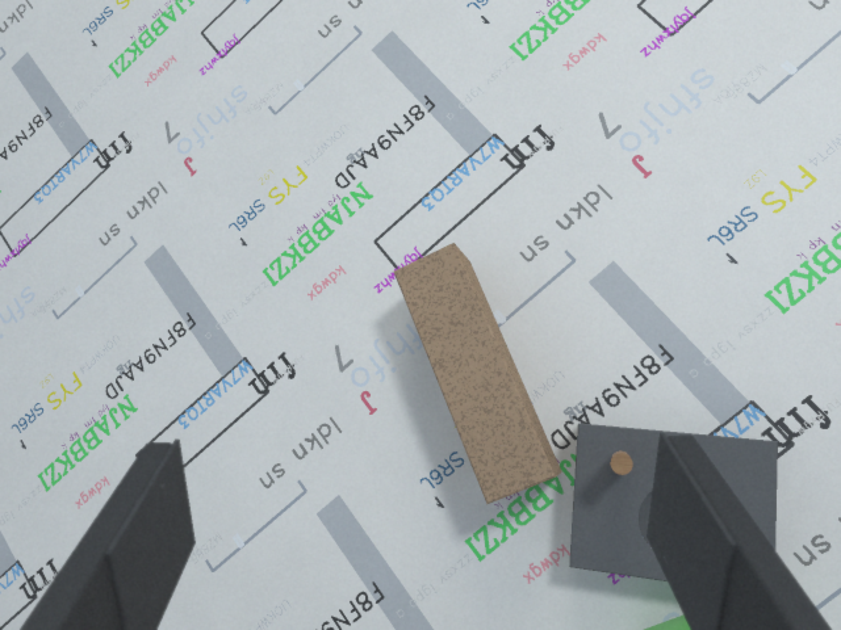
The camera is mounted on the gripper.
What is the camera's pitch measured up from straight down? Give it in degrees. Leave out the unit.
18
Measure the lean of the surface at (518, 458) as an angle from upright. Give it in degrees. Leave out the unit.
90
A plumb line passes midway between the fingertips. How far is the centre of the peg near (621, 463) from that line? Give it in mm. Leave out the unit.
29
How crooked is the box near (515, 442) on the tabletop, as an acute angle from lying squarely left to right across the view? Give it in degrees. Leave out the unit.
68
